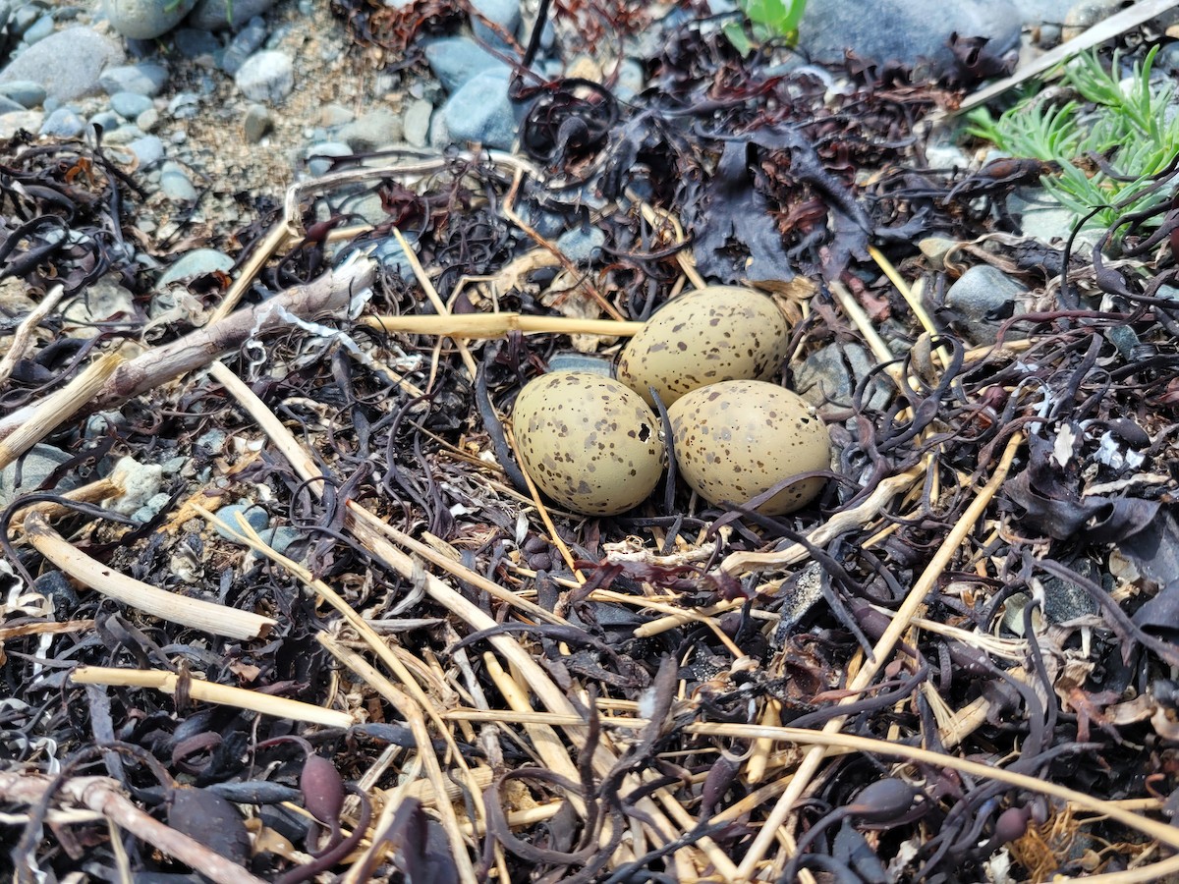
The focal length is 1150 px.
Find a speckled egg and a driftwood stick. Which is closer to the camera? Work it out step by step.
Speckled egg: at (705, 343), depth ~ 44.4 cm
Driftwood stick: at (213, 694), depth ~ 35.6 cm
Depths: 35.6 < 44.4
Closer to the camera: driftwood stick
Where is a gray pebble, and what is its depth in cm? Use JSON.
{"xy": [838, 377], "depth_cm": 46.5}
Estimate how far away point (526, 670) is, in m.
0.365
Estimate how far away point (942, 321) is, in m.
0.454
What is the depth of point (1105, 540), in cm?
37.2
